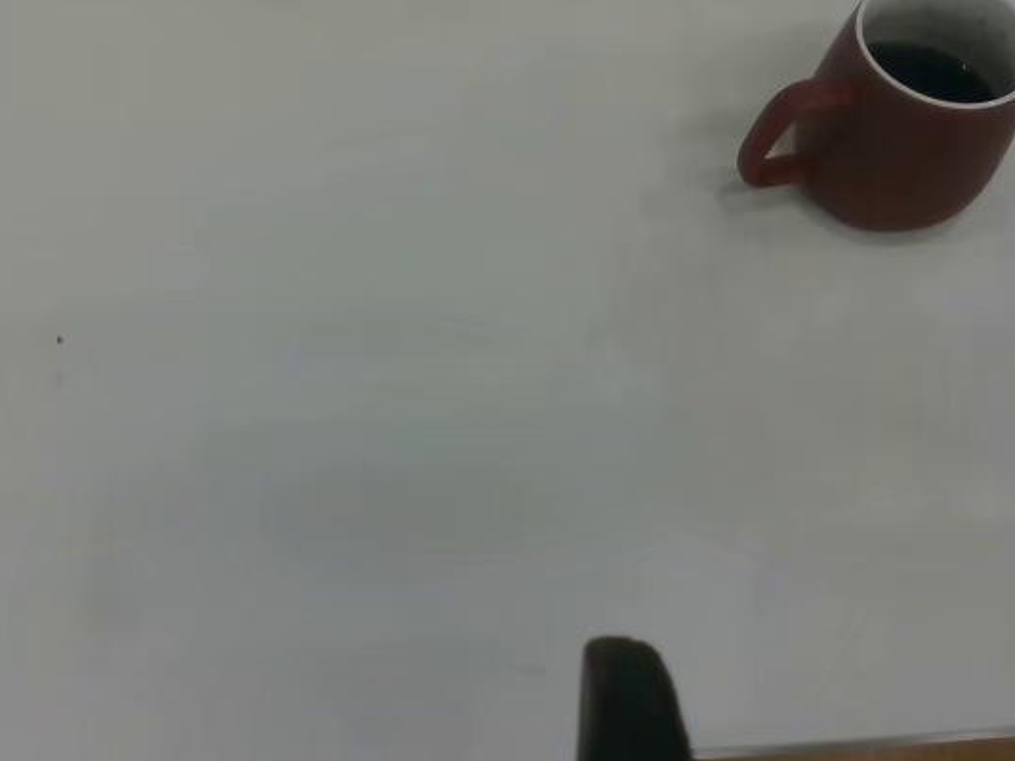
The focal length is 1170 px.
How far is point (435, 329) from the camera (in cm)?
54.9
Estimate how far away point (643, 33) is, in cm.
63.0
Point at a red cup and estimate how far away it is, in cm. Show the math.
Location: (905, 113)
Edge pixels: (828, 48), (982, 188)
Apparent size = √((982 - 828)² + (188 - 48)²) = 208 px
Actual size ≈ 9.7 cm
Distance = focal length · actual size / apparent size = 1170 · 9.7 / 208 = 54.6 cm
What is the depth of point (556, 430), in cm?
52.5
